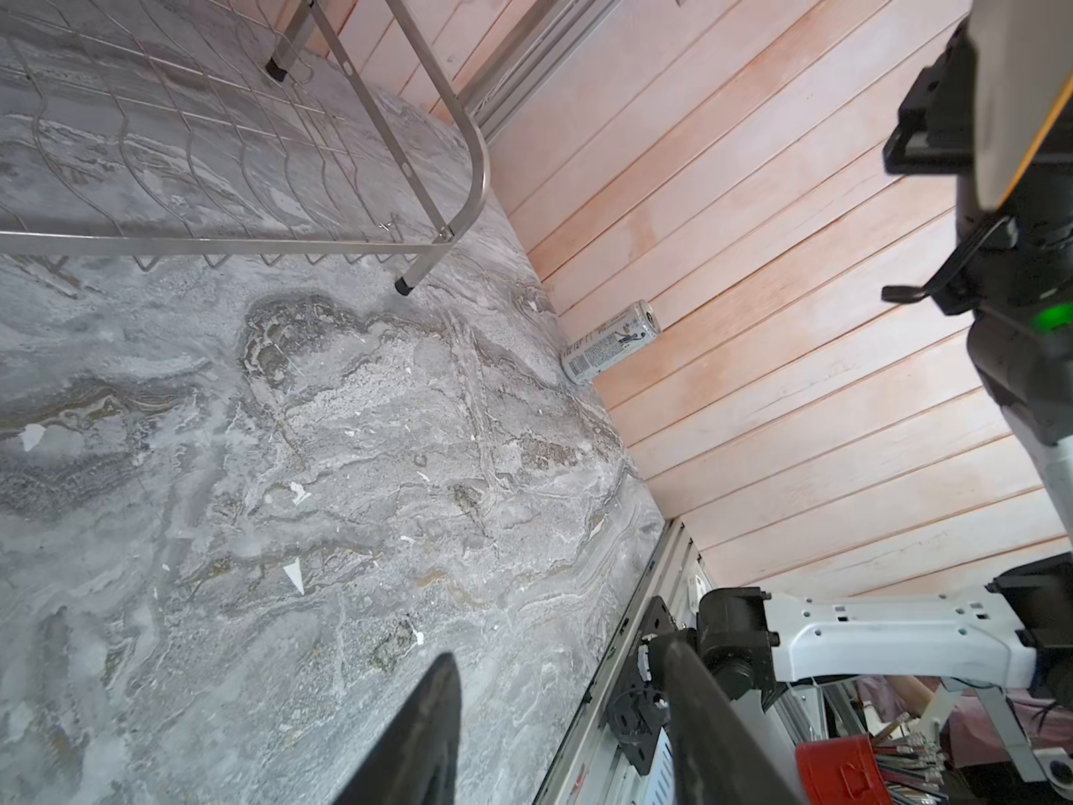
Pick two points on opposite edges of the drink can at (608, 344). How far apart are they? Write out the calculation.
True size: about 15.3 cm
Edges: (565, 374), (654, 314)
Size in the image = sqrt((654 - 565)^2 + (374 - 314)^2) = 107 px
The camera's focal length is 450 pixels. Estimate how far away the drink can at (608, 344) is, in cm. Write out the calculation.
Distance = focal length * true size / size in the image = 450 * 15.3 / 107 = 64.3 cm
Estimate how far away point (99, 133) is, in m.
0.288
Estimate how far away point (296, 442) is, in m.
0.305
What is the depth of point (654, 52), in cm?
68.3
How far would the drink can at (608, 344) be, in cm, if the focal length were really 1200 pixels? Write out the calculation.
Distance = focal length * true size / size in the image = 1200 * 15.3 / 107 = 171.6 cm
